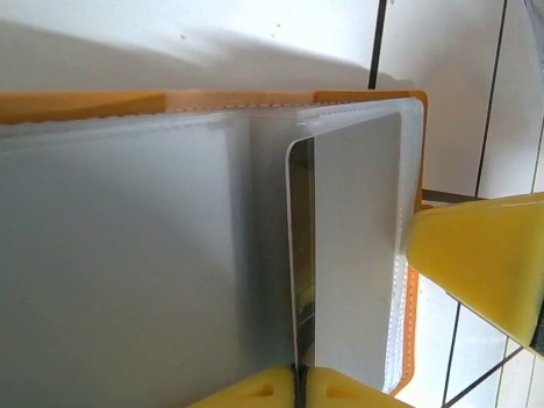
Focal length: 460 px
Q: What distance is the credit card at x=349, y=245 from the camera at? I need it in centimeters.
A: About 11.9 centimeters.
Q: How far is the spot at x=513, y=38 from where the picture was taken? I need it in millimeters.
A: Estimated at 214 millimeters.
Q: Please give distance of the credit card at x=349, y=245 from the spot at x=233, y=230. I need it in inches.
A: It comes to 1.6 inches.
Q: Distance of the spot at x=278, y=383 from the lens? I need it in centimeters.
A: Around 8.2 centimeters.
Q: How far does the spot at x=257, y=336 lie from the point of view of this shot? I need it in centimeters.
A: About 9.8 centimeters.
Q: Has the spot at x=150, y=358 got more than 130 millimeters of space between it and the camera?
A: No
